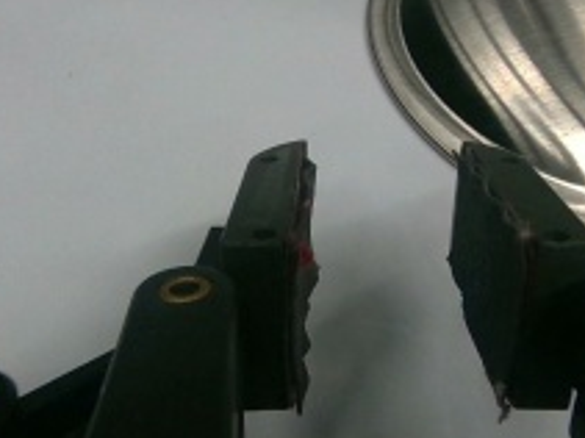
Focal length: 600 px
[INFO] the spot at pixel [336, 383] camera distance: 116 mm
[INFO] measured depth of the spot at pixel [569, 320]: 73 mm
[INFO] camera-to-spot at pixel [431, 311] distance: 123 mm
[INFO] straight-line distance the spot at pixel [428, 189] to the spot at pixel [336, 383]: 51 mm
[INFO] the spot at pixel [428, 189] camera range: 140 mm
